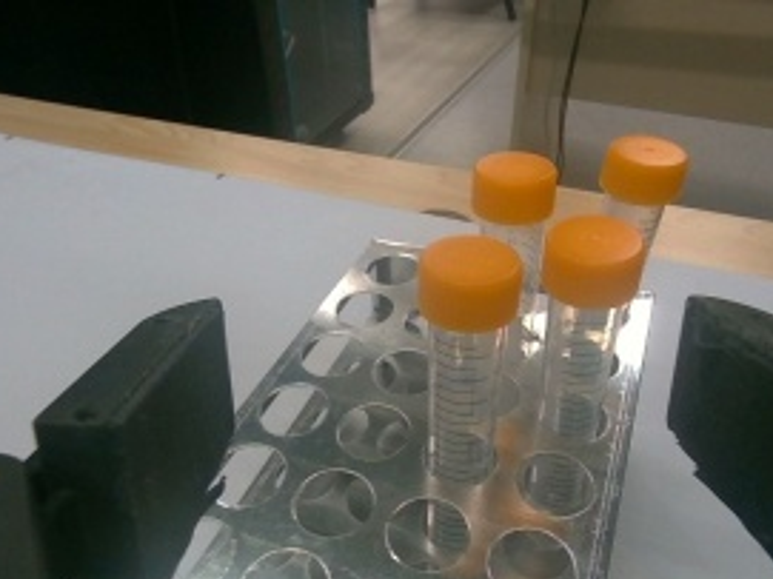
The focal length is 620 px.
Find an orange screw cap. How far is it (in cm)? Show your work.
Pixel: (514, 178)
Endpoints: (472, 188), (554, 188)
Apparent size = 554 - 472 = 82 px
Real size ≈ 2.0 cm
Depth = focal length · real size / apparent size = 620 · 2.0 / 82 = 15.1 cm
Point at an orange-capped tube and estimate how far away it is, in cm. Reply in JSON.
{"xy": [594, 252], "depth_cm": 12.6}
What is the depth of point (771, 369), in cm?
8.1
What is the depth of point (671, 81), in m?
1.306
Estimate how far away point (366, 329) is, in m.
0.195
